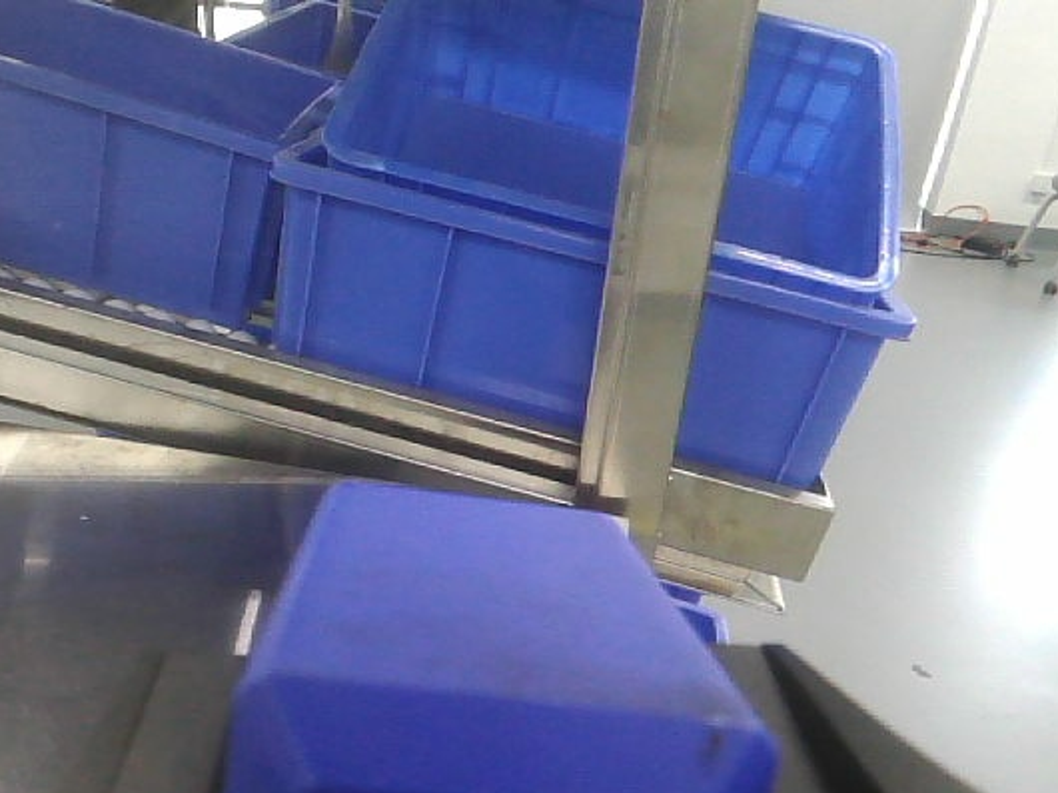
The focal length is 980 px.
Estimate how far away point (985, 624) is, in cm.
191.3
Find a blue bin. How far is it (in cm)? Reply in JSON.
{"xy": [466, 300], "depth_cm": 73.1}
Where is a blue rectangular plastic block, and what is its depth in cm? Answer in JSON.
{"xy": [488, 738], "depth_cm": 7.5}
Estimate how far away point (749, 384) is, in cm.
71.8
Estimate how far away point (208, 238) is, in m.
0.804
